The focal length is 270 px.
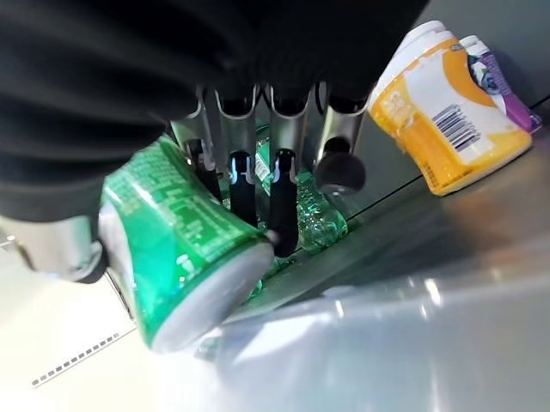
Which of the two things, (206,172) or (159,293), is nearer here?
(159,293)

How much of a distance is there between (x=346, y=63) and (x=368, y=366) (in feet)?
0.247

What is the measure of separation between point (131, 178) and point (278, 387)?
0.285ft

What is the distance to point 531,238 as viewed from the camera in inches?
2.60

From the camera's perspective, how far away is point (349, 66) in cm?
6.4

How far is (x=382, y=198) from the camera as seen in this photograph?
0.289 m

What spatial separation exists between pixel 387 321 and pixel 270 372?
5.0cm

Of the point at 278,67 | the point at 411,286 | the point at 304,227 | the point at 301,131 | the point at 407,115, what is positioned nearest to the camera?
the point at 278,67

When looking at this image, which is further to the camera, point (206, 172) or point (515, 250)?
point (206, 172)

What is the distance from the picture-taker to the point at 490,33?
0.184 meters

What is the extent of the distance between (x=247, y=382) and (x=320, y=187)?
83 millimetres

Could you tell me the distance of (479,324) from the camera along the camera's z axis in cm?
5.7

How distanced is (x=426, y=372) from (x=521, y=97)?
0.227m

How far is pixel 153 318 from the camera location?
0.257 feet

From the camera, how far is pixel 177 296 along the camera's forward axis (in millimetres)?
78

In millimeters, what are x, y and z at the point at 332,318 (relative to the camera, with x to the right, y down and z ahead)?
(25, 36, 97)

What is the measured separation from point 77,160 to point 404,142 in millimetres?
154

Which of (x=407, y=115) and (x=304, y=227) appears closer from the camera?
(x=407, y=115)

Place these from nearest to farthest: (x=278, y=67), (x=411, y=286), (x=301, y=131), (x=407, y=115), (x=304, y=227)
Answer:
(x=278, y=67) → (x=411, y=286) → (x=301, y=131) → (x=407, y=115) → (x=304, y=227)

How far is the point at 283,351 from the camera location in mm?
104

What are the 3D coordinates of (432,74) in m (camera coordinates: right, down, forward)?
(0.082, -0.070, 0.130)

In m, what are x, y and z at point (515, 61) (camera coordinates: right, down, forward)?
(0.172, -0.107, 0.180)

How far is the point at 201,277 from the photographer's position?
7.8 centimetres
